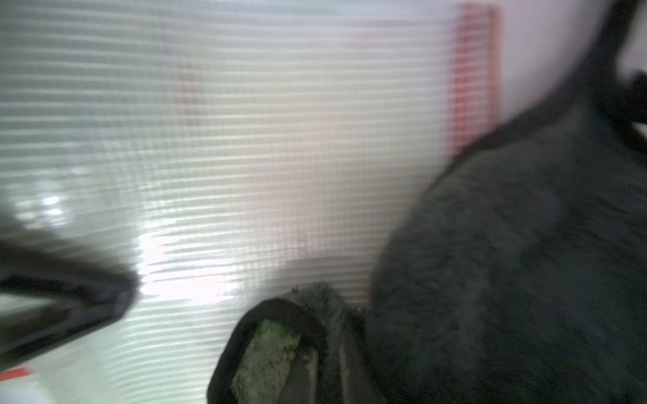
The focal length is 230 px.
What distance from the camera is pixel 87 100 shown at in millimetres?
91

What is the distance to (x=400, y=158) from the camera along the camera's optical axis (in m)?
0.09

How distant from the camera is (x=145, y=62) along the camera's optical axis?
8.9 centimetres

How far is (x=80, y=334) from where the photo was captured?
0.322 feet

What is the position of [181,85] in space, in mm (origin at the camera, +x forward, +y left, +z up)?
(90, 56, 43)

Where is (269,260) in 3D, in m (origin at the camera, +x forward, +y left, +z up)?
(0.097, 0.023, -0.023)

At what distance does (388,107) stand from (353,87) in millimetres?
16

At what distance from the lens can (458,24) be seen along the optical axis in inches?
3.39

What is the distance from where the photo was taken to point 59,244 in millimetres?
96

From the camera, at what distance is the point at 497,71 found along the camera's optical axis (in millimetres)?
88

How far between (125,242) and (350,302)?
0.324 feet

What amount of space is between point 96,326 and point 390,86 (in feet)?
0.51

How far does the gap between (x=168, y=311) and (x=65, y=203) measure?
60 millimetres

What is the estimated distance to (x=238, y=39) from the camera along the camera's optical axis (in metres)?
0.09

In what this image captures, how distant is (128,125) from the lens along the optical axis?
91 mm

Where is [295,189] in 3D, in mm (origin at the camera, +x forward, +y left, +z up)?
(93, 11, 5)

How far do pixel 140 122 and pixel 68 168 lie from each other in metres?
0.04
